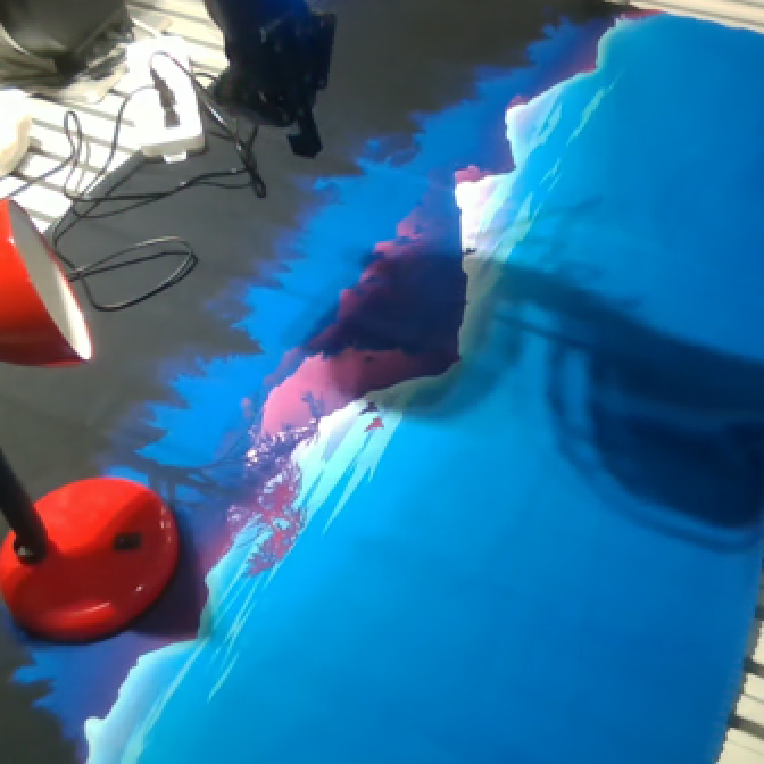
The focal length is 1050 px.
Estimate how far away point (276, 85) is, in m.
0.790
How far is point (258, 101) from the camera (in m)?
0.762
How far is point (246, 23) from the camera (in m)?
0.729
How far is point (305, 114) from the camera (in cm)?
82.0
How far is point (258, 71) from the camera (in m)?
0.759
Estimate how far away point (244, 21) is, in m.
0.728
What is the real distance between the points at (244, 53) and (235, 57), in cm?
1.2
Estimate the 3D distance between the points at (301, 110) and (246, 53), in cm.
7.4
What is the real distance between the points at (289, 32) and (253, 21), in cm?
5.0
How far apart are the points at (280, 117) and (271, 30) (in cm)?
6.3
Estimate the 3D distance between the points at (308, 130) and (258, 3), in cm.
12.4
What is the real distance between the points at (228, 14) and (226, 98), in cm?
5.8
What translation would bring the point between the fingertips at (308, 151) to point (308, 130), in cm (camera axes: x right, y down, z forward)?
0.3, -1.1, -2.4
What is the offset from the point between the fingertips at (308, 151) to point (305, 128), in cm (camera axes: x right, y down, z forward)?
0.2, -1.3, -2.7
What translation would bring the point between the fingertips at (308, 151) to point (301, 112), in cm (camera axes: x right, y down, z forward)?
-0.1, -2.2, -3.8
